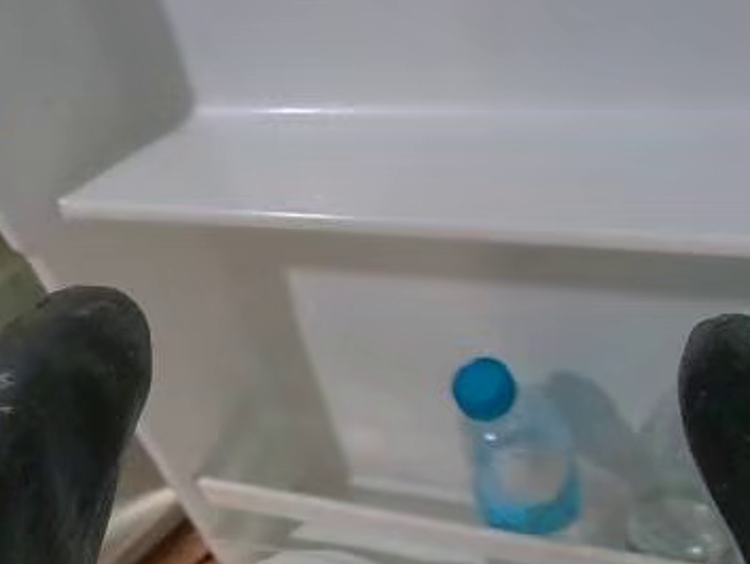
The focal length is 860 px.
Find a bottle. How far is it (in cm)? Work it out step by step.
Position in the image: (526, 476)
Endpoints: (470, 456), (570, 435)
Size in pixels = sqrt((570 - 470)^2 + (456 - 435)^2) = 102 px
Actual size ≈ 5.5 cm
Distance from the camera = focal length * actual size / size in pixels = 860 * 5.5 / 102 = 46.4 cm
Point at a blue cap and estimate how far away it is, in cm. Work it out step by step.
Position in the image: (484, 382)
Endpoints: (470, 361), (498, 416)
Size in pixels = sqrt((498 - 470)^2 + (416 - 361)^2) = 62 px
Actual size ≈ 3.0 cm
Distance from the camera = focal length * actual size / size in pixels = 860 * 3.0 / 62 = 41.6 cm
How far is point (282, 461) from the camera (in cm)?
58.5
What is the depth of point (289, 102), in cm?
39.2
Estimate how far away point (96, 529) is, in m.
0.086
